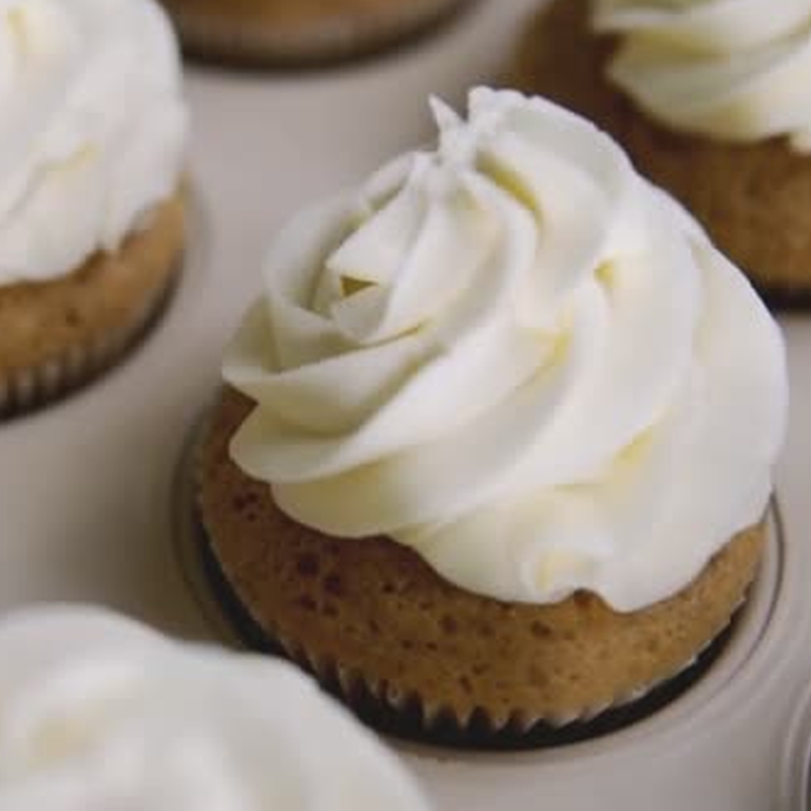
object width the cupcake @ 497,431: 0.07 m
